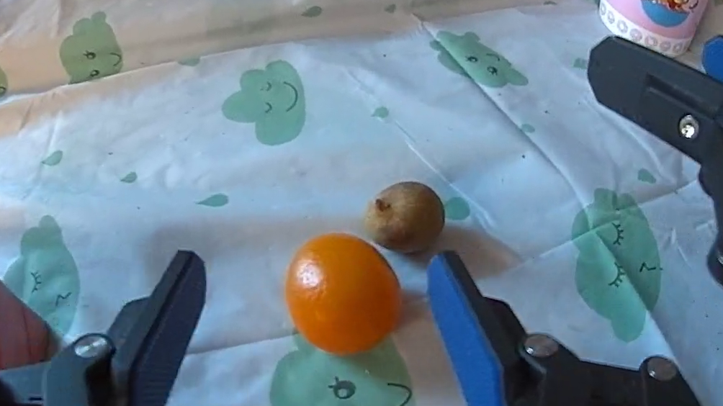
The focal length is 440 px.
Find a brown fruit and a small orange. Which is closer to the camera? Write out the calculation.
Brown fruit: pixel (405, 217), depth ≈ 14.9 cm
Small orange: pixel (343, 294), depth ≈ 12.2 cm
Depths: 12.2 < 14.9
Closer to the camera: small orange
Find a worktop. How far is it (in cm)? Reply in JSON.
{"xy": [256, 159], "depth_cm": 20.1}
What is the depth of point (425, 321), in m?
0.139
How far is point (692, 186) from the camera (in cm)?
16.4
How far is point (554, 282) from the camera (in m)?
0.142
